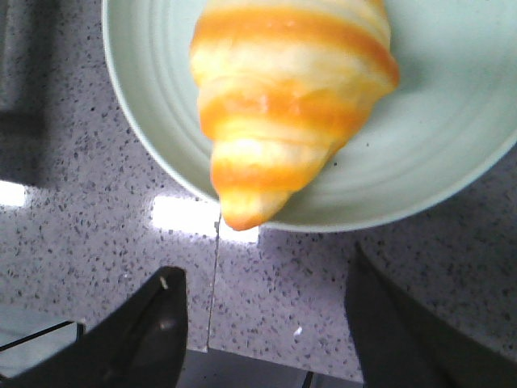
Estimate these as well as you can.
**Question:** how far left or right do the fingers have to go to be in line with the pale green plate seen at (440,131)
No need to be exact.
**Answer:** 3 in right

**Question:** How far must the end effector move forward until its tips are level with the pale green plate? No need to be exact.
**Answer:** Approximately 3 in

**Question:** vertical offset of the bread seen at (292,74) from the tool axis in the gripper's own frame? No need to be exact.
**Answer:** 2 in up

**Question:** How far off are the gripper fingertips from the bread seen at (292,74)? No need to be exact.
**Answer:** Approximately 3 in

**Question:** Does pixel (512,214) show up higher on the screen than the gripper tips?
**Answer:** Yes

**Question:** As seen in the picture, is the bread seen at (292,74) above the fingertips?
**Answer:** Yes

